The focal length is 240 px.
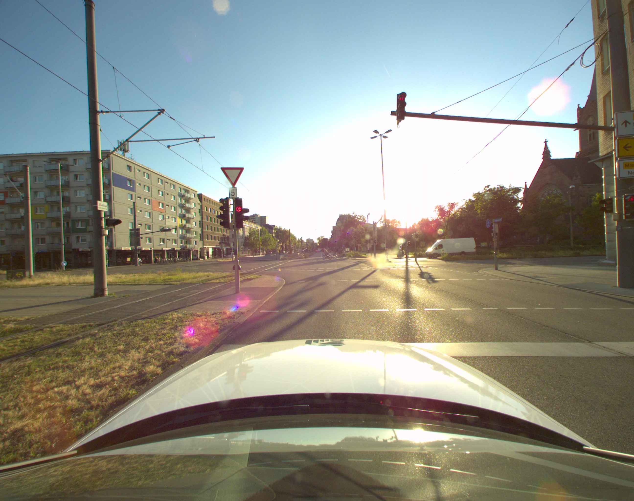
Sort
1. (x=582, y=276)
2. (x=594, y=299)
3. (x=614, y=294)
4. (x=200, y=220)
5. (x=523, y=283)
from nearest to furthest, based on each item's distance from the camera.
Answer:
(x=594, y=299), (x=614, y=294), (x=523, y=283), (x=582, y=276), (x=200, y=220)

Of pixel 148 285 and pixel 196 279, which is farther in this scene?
pixel 196 279

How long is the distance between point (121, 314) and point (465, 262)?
2580 cm

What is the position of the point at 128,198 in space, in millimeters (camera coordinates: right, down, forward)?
(-38487, -9968, 47293)

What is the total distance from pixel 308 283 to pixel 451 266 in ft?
47.2

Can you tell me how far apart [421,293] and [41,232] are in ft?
214

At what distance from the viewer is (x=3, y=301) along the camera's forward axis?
8193 millimetres

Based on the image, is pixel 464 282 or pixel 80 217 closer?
pixel 464 282

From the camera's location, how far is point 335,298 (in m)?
7.51

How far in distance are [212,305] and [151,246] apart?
5750 centimetres

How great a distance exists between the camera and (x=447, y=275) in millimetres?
13538

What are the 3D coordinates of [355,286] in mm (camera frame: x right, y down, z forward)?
(1417, 1521, 9860)

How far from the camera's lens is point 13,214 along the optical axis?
144ft

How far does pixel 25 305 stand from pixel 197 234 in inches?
2761

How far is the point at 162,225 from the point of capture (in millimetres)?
56603

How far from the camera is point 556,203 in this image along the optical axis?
4058 cm

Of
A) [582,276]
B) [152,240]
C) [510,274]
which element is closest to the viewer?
[582,276]

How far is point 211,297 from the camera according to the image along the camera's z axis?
26.3 feet

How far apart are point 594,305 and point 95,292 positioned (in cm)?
1697

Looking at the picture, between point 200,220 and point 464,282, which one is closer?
point 464,282

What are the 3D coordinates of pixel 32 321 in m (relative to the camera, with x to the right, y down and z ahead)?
(-7.10, 1.75, 5.83)

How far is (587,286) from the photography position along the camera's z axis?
9.00 metres

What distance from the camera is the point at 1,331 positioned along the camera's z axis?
518cm
